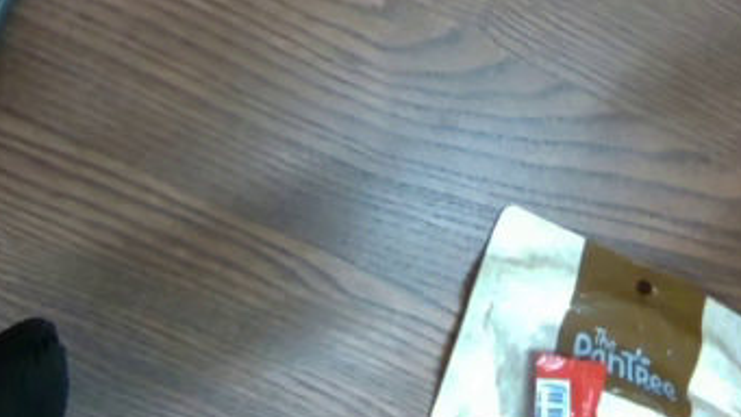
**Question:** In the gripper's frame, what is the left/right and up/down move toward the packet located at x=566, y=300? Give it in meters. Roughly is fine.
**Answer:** It's 0.06 meters to the right and 0.15 meters down in the gripper's frame.

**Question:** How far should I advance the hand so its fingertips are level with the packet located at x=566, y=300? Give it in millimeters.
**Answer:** 182 millimeters along the approach axis.

